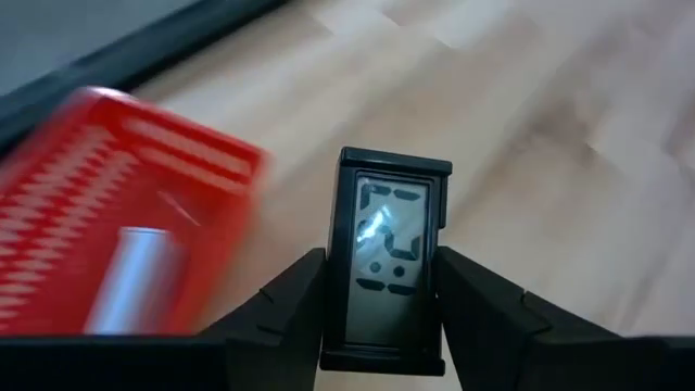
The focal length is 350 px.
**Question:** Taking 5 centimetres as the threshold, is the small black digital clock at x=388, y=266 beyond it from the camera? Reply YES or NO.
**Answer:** YES.

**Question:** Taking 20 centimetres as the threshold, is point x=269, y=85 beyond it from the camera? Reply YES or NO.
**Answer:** YES.

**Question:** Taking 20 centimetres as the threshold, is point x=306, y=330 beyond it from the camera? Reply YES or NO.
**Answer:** NO.

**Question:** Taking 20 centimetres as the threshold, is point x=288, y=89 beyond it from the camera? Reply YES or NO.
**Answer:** YES.

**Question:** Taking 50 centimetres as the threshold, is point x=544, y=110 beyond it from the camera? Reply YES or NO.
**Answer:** NO.

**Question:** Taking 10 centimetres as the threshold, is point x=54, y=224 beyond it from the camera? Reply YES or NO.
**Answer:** YES.

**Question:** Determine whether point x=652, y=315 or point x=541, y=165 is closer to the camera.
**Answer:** Point x=652, y=315.

